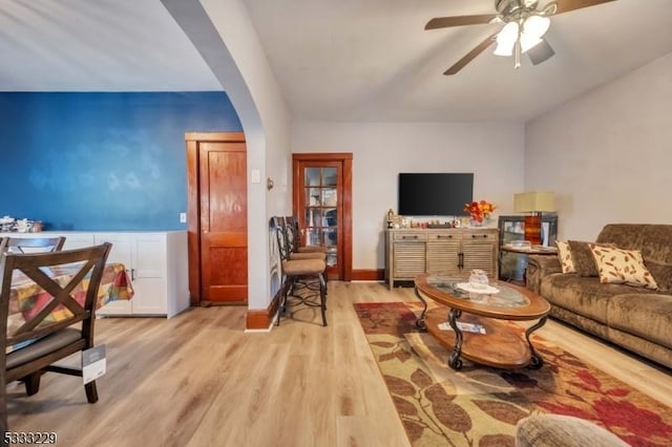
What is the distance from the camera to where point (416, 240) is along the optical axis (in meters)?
3.88

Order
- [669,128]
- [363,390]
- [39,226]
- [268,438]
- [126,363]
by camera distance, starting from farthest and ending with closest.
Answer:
[39,226], [669,128], [126,363], [363,390], [268,438]

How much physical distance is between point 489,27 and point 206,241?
138 inches

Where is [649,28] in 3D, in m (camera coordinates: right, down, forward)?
(2.55, -1.59, 2.15)

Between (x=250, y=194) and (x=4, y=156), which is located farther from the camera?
(x=4, y=156)

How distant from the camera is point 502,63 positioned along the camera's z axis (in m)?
2.63

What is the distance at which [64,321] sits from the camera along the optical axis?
4.59 feet

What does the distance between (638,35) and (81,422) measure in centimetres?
480

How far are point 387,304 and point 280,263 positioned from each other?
1377 millimetres

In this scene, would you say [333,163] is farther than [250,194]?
Yes

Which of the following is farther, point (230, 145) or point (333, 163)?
point (333, 163)

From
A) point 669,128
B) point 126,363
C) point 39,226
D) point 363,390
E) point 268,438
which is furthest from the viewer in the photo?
point 39,226

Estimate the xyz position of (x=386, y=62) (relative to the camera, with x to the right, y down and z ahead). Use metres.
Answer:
(0.50, -1.59, 2.61)

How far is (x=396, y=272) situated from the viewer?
3863 millimetres

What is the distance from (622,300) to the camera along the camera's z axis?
204 cm

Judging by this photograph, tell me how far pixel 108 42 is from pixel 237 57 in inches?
57.7

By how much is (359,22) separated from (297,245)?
260cm

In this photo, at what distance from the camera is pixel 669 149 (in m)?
2.51

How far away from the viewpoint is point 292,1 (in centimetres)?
187

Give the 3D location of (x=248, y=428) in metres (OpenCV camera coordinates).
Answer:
(-0.46, 1.07, 1.38)

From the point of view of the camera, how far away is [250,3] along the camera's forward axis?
74.6 inches

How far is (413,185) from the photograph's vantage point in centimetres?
428

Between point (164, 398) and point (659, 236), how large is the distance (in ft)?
13.6
